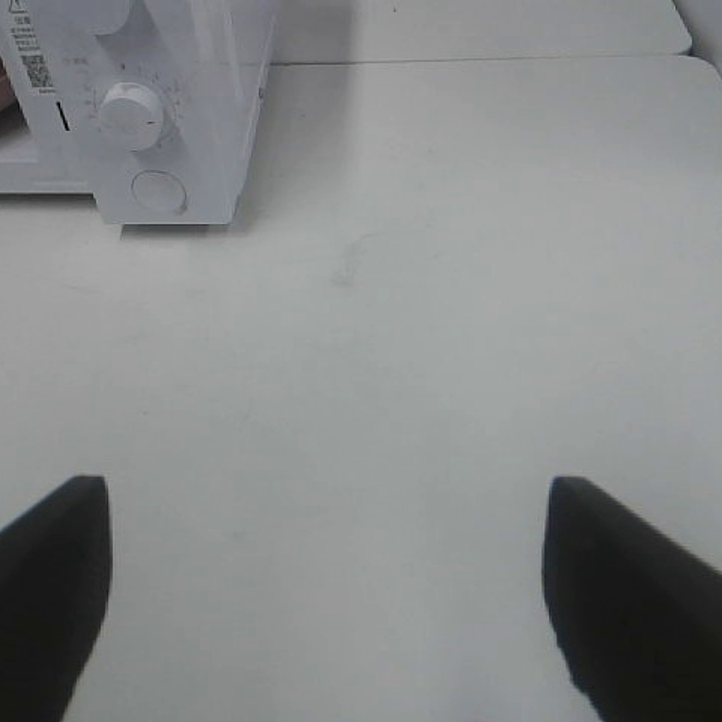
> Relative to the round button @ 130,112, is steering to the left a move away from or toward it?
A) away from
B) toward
B
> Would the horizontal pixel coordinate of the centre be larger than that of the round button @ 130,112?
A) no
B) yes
B
